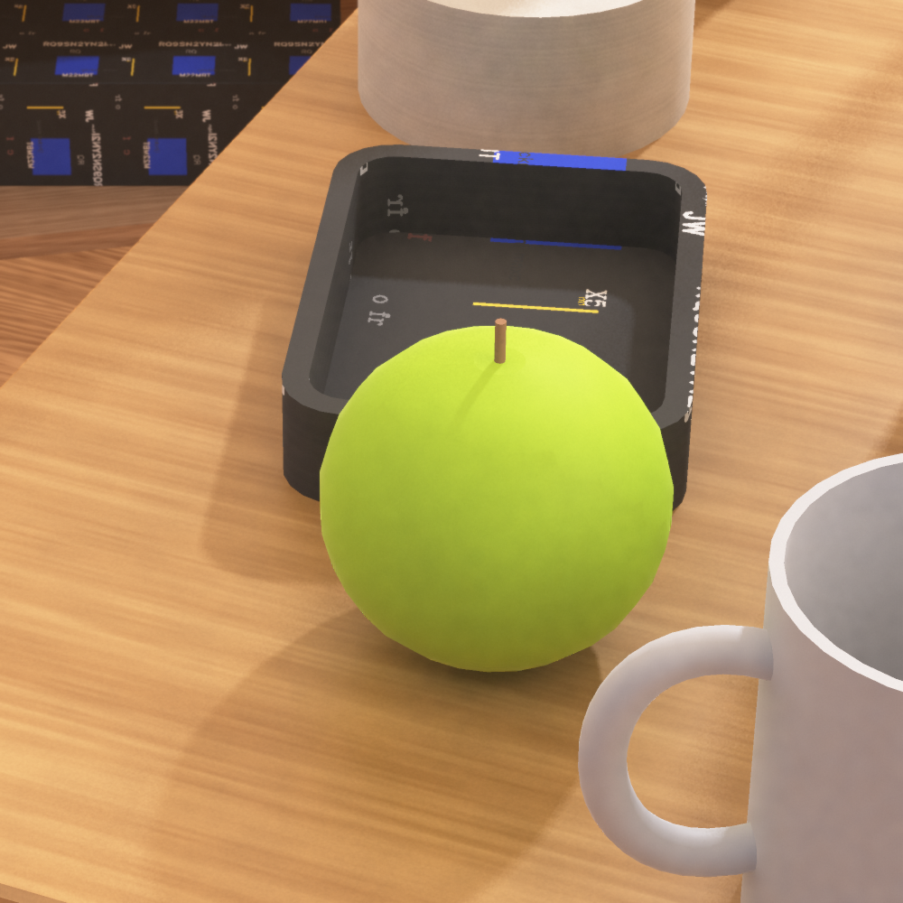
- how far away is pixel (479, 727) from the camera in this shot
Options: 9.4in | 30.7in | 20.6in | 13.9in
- 30.7in
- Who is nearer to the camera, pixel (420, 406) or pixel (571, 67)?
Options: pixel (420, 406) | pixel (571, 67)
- pixel (420, 406)
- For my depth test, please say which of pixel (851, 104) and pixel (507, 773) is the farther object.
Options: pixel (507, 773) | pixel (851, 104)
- pixel (851, 104)
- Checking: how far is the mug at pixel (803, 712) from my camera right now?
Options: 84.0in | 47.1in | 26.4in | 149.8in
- 26.4in
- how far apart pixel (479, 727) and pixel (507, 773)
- 0.7in.
